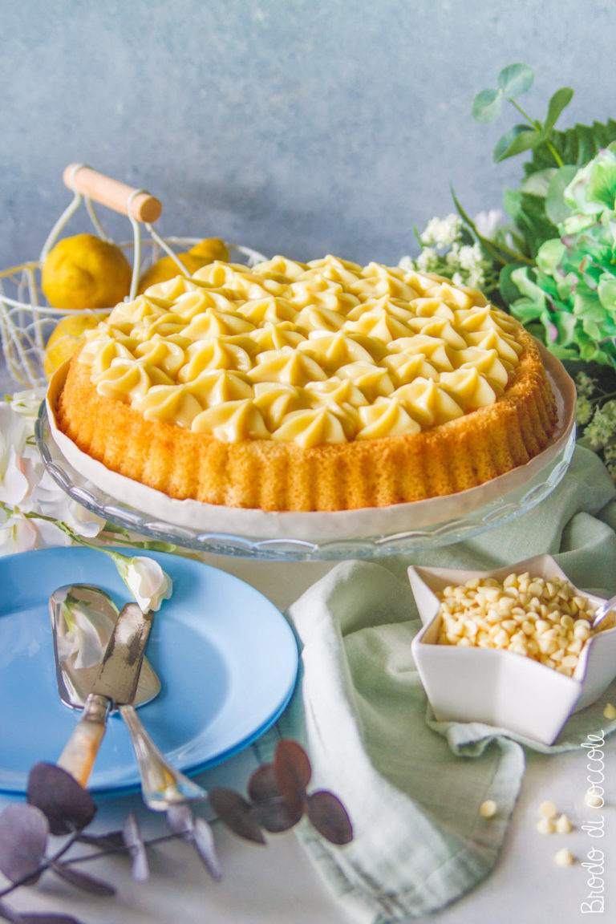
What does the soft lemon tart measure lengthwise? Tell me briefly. The estimate for the length of the soft lemon tart is 292 millimetres.
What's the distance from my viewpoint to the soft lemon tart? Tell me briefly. The camera is separated from the soft lemon tart by 776 millimetres.
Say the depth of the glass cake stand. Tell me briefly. The camera is separated from the glass cake stand by 707 millimetres.
